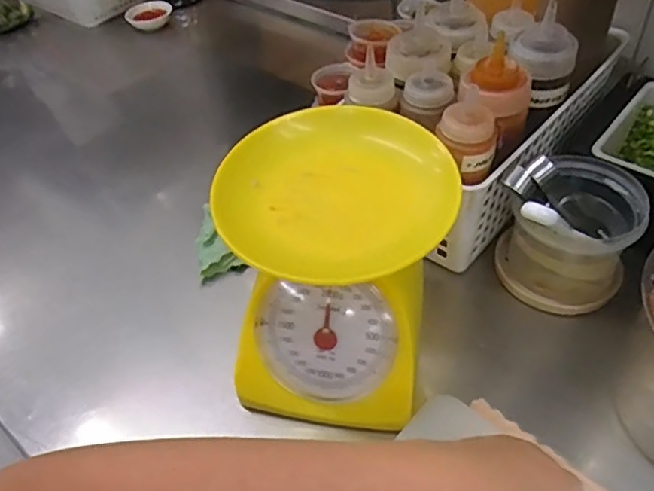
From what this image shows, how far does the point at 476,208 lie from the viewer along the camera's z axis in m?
0.49

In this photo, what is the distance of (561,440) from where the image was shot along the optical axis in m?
0.52

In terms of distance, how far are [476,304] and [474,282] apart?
20mm

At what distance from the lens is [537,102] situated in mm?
528

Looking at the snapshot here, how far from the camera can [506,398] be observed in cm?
53.2

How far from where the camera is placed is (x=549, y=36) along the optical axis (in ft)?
1.68

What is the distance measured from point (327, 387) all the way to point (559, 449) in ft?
0.73

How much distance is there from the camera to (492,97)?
47.6 centimetres

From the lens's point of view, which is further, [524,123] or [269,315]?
[524,123]

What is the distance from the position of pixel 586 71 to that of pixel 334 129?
29.0 cm

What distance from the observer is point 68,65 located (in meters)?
1.19

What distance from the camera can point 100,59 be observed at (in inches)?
46.87

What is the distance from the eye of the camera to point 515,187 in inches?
18.16

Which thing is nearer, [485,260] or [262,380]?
[262,380]

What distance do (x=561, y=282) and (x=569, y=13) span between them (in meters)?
0.24

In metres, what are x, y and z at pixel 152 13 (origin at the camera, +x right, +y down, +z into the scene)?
(-0.282, -0.374, 0.959)

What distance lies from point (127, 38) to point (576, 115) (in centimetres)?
87.6

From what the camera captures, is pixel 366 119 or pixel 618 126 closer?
pixel 366 119

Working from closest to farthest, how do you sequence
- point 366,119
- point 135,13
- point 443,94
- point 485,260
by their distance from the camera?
point 366,119 → point 443,94 → point 485,260 → point 135,13

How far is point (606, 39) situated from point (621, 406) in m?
0.35

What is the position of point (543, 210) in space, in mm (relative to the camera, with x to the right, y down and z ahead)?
(135, -22, 369)

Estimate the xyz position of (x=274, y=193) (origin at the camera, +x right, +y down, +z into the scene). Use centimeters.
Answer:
(-3.7, -3.7, 42.2)

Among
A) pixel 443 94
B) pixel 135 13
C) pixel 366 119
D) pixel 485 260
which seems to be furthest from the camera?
pixel 135 13
